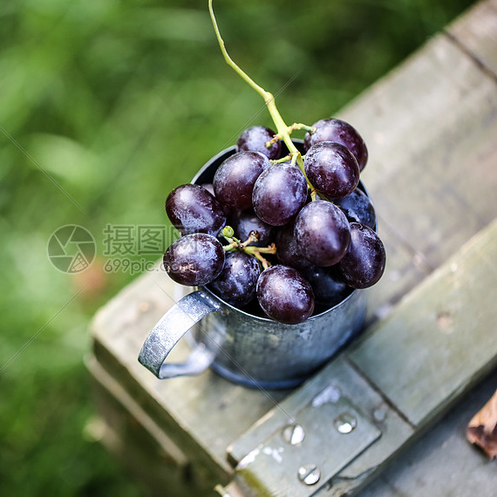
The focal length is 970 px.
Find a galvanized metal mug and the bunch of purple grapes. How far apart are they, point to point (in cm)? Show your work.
Galvanized metal mug: pixel (248, 334), depth ≈ 50.8 cm
Bunch of purple grapes: pixel (279, 225), depth ≈ 48.4 cm
Difference across the image ≈ 5.8 cm
Depth difference = 50.8 − 48.4 = 2.4 cm
Straight-line distance = √(difference across the image² + depth difference²) = √(5.8² + 2.4²) = 6.3 cm
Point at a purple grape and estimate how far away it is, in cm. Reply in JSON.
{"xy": [322, 233], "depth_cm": 45.7}
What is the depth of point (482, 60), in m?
0.649
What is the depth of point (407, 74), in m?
0.654
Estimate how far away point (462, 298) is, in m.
0.557
